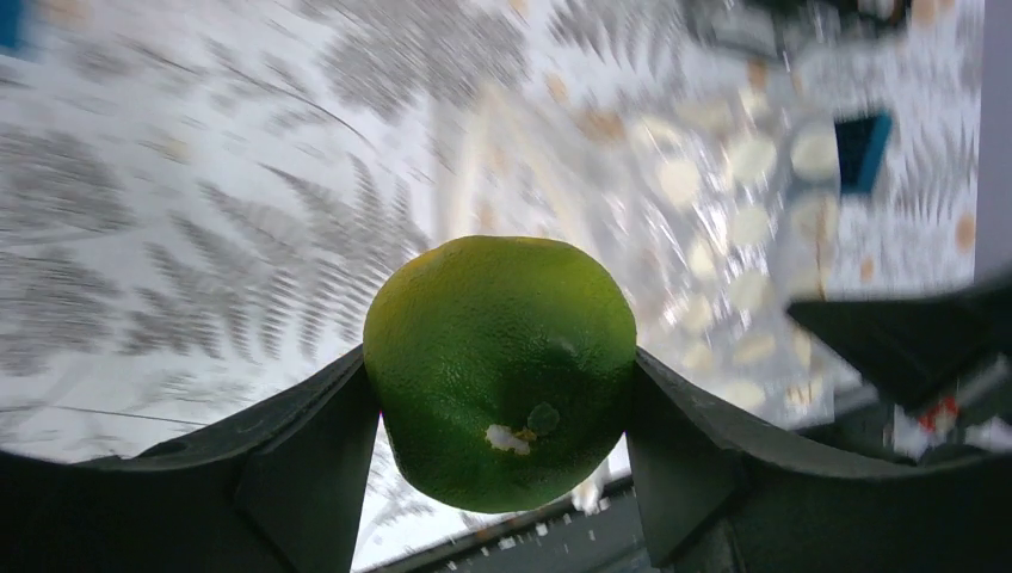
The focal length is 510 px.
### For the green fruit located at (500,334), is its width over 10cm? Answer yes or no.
no

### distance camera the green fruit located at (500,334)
Somewhere near 10.7cm.

